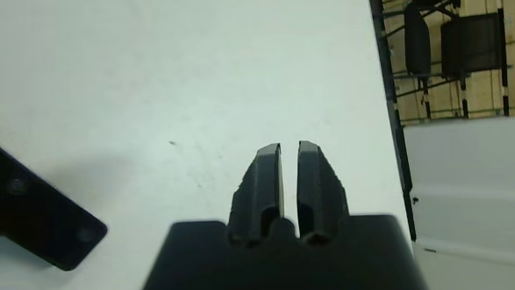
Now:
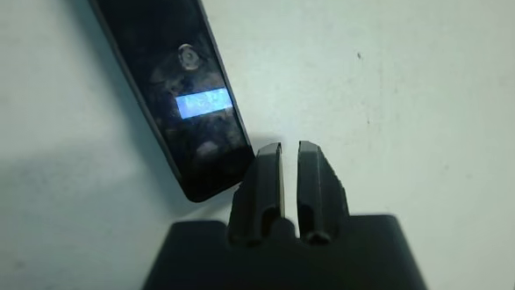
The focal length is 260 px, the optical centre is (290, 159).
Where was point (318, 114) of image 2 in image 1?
[139, 195]
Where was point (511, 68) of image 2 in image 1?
[334, 109]
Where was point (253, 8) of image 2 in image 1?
[51, 139]
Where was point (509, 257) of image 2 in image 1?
hidden
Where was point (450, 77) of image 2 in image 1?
[271, 133]
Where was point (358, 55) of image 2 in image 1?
[169, 143]
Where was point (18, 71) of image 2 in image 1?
out of view
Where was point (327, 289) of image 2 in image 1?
on the gripper
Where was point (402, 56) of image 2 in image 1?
[215, 132]
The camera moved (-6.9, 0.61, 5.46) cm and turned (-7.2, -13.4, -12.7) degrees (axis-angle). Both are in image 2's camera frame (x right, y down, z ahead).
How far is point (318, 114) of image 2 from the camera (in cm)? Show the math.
Same point in image 1: (139, 195)
Lens distortion: small
Without the rotation = (139, 195) rotated by (7.2, 13.4, 12.7) degrees = (211, 136)
Shift in x = 211 - 318 = -107 px
Pixels from centre = 211 - 290 = -79 px
Depth = (focal length · move right - pixels from centre · move ahead) / shift = (260 · (-6.9) - (-79) · 5.46) / (-107) = (-1794 - (-431.34)) / (-107) = -1362.66 / (-107) = 12.7 cm
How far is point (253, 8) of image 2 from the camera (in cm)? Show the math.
Same point in image 1: (51, 139)
Lens distortion: small
Without the rotation = (51, 139) rotated by (7.2, 13.4, 12.7) degrees = (152, 72)
Shift in x = 152 - 253 = -101 px
Pixels from centre = 152 - 290 = -138 px
Depth = (focal length · move right - pixels from centre · move ahead) / shift = (260 · (-6.9) - (-138) · 5.46) / (-101) = (-1794 - (-753.48)) / (-101) = -1040.52 / (-101) = 10.3 cm
